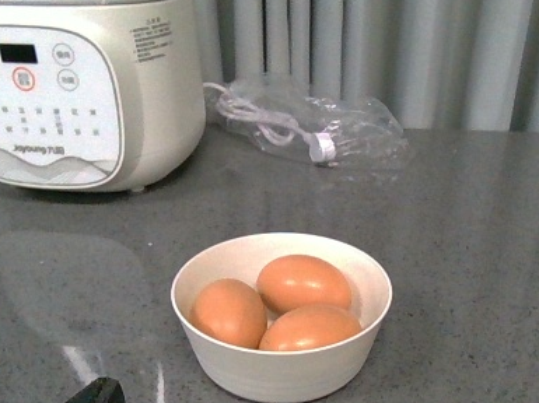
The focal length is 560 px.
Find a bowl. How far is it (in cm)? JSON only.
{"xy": [262, 377], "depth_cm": 27.1}
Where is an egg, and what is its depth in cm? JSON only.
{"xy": [228, 311], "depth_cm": 29.2}
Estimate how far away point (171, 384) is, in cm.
30.2
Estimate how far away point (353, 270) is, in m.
0.333
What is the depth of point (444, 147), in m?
0.659
